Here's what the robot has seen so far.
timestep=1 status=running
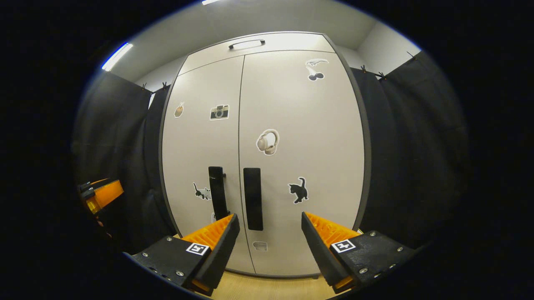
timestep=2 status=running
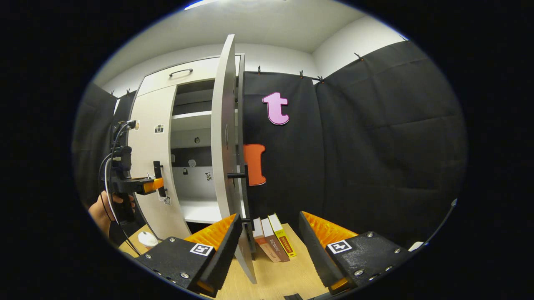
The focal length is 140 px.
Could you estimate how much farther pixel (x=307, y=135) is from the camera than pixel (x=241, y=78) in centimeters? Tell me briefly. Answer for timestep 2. About 49.9 centimeters further away.
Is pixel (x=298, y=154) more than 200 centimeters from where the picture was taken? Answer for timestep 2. No.
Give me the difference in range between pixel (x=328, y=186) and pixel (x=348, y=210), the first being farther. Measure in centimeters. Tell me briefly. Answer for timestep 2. Looks like 20.7 centimeters.
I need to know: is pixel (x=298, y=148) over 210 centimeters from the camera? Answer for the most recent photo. No.
